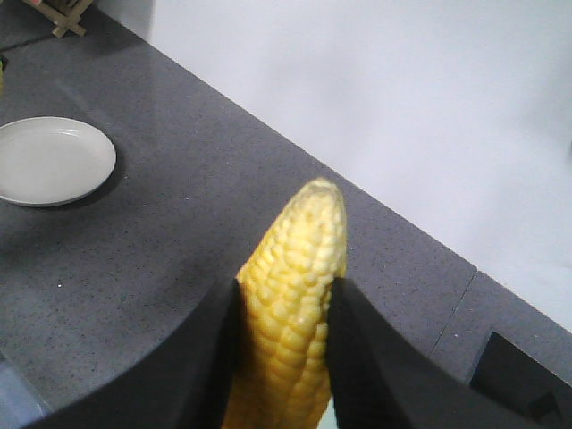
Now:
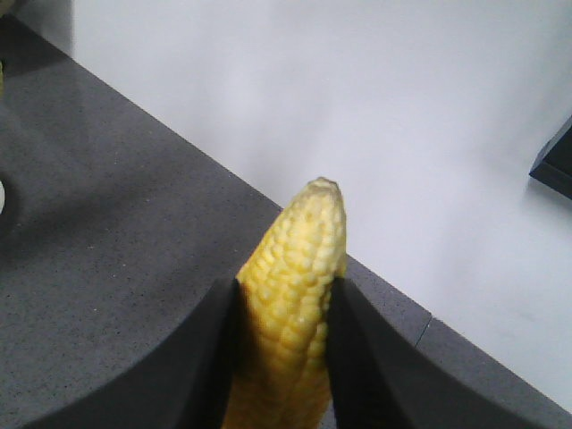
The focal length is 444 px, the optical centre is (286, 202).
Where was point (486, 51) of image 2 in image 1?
[540, 30]
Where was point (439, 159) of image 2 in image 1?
[492, 125]
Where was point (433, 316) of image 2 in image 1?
[478, 270]
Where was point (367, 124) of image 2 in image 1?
[428, 96]
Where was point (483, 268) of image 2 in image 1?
[528, 222]
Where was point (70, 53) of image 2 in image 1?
[146, 38]
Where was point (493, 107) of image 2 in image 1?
[544, 78]
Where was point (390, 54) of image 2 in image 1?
[453, 34]
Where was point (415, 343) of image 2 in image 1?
[463, 290]
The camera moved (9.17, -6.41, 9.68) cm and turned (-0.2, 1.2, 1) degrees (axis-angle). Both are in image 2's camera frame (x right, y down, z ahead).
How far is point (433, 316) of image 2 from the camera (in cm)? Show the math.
In image 1: (478, 270)
Lens distortion: small
Corrected for the turn = (478, 270) rotated by (0.2, -1.2, -1) degrees = (468, 265)
Disparity in y = 265 - 316 = -51 px
Pixels from centre = 265 - 202 = 63 px
Depth = (focal length × move down - pixels from centre × move ahead) / disparity = (444 × (-6.41) - 63 × 9.68) / (-51) = (-2846.04 - 609.84) / (-51) = -3455.88 / (-51) = 67.8 cm
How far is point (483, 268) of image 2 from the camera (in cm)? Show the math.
In image 1: (528, 222)
Lens distortion: small
Corrected for the turn = (528, 222) rotated by (0.2, -1.2, -1) degrees = (516, 216)
Disparity in y = 216 - 268 = -52 px
Pixels from centre = 216 - 202 = 14 px
Depth = (focal length × move down - pixels from centre × move ahead) / disparity = (444 × (-6.41) - 14 × 9.68) / (-52) = (-2846.04 - 135.52) / (-52) = -2981.56 / (-52) = 57.3 cm
